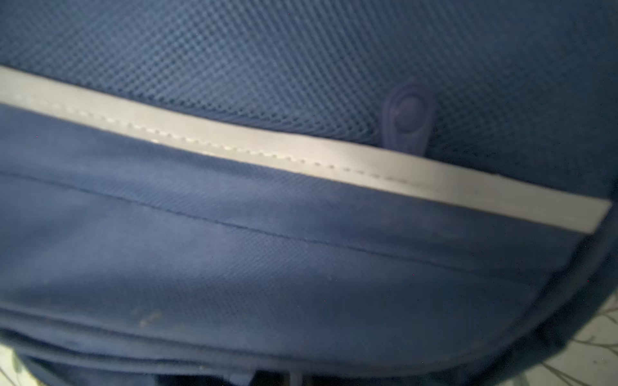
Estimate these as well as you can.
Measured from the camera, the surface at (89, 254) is six centimetres away.
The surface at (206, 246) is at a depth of six centimetres.
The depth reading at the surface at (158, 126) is five centimetres.
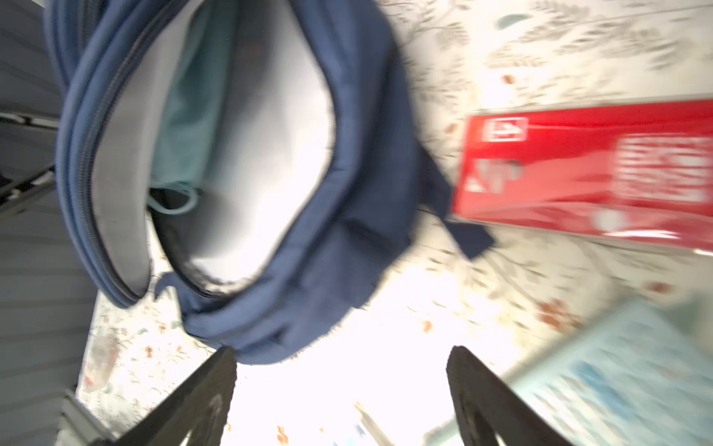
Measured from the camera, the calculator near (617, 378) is thirteen centimetres away.
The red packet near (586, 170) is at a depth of sixteen centimetres.
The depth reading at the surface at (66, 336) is fifty-one centimetres.
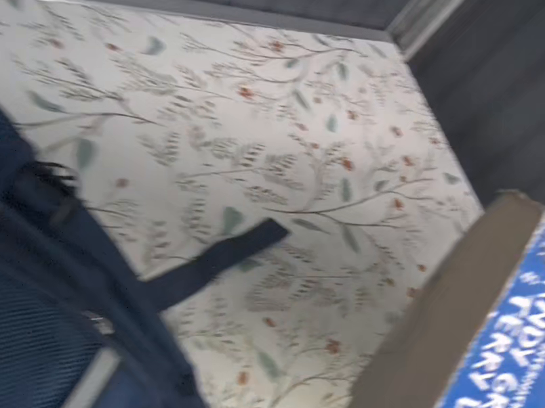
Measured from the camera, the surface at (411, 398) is eighteen centimetres away.
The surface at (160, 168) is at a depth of thirty-eight centimetres.
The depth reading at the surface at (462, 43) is sixty-nine centimetres.
